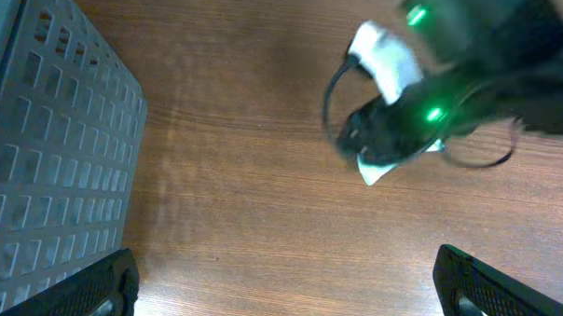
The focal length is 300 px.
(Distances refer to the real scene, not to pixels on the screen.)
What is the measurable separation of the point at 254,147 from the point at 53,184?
0.252 metres

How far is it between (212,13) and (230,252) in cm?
38.2

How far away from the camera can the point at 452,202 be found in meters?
0.431

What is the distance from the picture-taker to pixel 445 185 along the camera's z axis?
43.7cm

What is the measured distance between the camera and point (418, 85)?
10.63 inches

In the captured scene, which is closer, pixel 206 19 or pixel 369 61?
pixel 369 61

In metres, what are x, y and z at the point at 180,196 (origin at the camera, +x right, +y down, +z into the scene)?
(-0.148, 0.056, 0.449)

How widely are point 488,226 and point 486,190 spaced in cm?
5.1

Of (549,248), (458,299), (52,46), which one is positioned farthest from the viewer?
(549,248)

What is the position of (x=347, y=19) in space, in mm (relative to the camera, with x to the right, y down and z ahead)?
(108, -228, 491)

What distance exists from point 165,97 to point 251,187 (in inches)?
7.78

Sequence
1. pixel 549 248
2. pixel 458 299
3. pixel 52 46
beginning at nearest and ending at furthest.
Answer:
pixel 458 299 < pixel 52 46 < pixel 549 248

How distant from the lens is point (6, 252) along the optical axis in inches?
8.76

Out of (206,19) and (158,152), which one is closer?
(158,152)

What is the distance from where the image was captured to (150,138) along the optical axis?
0.466 meters

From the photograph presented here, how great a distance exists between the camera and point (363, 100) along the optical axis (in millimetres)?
464

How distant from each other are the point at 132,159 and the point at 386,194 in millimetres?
372

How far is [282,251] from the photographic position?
0.429m

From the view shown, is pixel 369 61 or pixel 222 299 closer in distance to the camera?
pixel 369 61

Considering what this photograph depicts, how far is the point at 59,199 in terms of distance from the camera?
27.6 cm

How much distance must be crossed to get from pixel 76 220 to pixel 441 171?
465 mm

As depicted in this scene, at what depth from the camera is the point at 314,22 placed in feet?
1.613

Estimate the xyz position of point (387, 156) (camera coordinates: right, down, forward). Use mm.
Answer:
(106, -2, 300)
